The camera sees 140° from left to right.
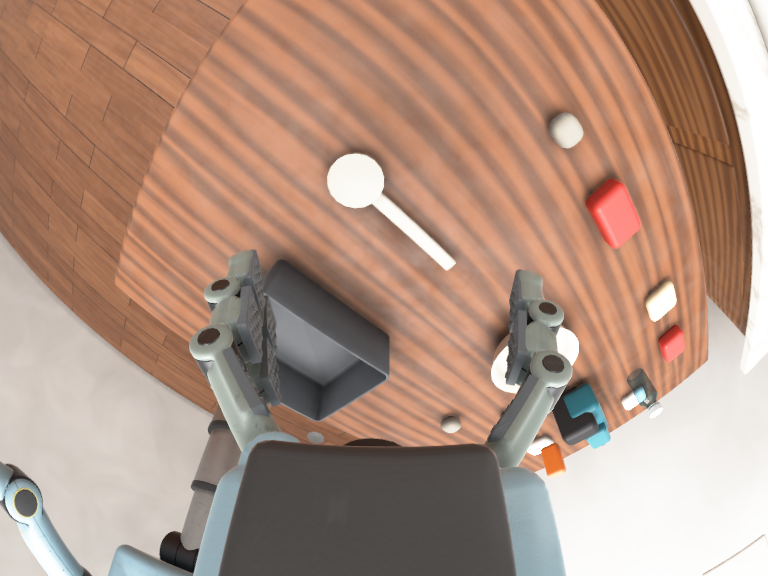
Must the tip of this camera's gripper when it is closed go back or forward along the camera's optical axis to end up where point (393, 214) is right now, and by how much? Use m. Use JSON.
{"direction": "forward", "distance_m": 0.112}

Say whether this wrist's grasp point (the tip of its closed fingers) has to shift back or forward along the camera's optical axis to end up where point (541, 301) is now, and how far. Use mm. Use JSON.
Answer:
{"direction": "back", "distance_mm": 30}

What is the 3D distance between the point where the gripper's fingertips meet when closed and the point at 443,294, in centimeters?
17.9

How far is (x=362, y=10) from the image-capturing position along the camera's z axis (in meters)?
0.171

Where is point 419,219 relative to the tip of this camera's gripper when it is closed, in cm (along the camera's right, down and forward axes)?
(2.9, -6.0, 12.5)

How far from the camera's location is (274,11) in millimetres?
168

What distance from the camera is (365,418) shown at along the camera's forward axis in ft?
1.462

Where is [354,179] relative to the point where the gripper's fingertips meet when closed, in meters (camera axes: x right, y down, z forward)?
(-0.025, -0.085, 0.090)

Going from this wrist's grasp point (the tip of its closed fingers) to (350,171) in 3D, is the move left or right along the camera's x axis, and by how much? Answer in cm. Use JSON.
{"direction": "left", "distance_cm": 2.8}

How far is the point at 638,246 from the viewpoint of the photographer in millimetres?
273

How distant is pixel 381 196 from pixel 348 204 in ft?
0.091

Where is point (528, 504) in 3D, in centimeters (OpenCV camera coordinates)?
(2.5, 3.8, 4.2)

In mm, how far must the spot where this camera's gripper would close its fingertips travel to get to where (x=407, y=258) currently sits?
151

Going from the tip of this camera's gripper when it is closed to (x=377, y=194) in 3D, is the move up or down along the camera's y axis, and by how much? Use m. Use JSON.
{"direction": "up", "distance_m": 0.075}

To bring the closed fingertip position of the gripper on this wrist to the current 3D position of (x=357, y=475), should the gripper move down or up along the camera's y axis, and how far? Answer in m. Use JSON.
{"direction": "down", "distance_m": 0.022}

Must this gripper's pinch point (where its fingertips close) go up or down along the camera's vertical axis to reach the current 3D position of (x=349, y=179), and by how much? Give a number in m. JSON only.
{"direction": "up", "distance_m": 0.085}

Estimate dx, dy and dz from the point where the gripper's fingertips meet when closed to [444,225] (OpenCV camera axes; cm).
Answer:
(5.2, -5.5, 12.7)

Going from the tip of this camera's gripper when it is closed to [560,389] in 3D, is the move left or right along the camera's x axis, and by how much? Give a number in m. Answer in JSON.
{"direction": "right", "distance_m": 0.054}

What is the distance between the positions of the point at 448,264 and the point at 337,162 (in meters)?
0.133
